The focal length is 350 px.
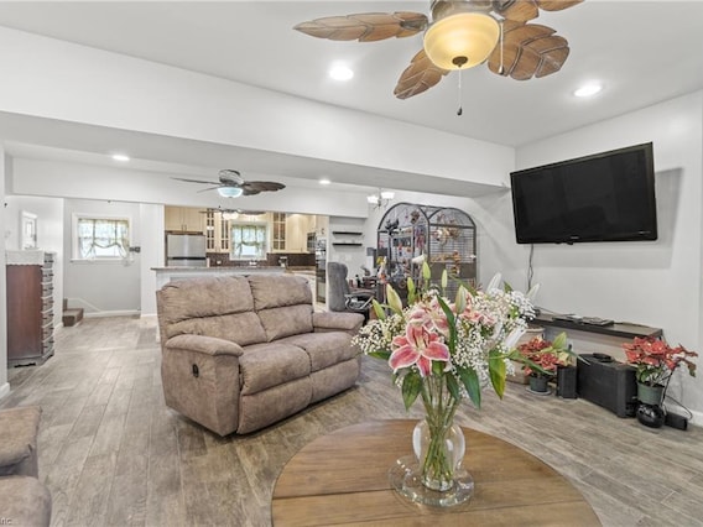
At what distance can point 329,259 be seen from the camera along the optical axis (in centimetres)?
772

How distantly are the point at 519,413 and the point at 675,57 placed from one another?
277 cm

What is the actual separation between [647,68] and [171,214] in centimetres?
850

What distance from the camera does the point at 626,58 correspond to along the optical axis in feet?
7.48

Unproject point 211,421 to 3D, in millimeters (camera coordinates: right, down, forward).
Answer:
(-959, 1082, 2469)

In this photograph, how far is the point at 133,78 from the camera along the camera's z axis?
2.42 meters

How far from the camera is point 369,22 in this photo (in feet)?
4.94

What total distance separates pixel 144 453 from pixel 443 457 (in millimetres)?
2119

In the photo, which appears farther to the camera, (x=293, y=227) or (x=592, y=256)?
(x=293, y=227)

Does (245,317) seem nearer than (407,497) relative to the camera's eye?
No

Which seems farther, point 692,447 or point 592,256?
point 592,256

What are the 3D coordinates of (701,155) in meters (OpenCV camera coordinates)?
(2.73, -0.85, 2.66)

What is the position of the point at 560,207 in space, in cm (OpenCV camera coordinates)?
(205, -55, 340)

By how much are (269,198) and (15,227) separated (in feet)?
12.1

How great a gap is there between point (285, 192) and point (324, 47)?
4618 mm

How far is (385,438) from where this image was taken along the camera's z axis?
4.77ft

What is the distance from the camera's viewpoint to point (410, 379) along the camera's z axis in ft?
3.54

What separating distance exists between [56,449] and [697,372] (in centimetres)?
465

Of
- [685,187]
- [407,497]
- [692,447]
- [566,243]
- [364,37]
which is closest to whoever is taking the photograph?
[407,497]

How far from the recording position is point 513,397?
3197 millimetres

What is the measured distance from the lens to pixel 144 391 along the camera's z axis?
3.40 meters

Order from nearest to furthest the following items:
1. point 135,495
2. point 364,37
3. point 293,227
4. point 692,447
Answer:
1. point 364,37
2. point 135,495
3. point 692,447
4. point 293,227

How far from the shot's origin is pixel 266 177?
6168 millimetres
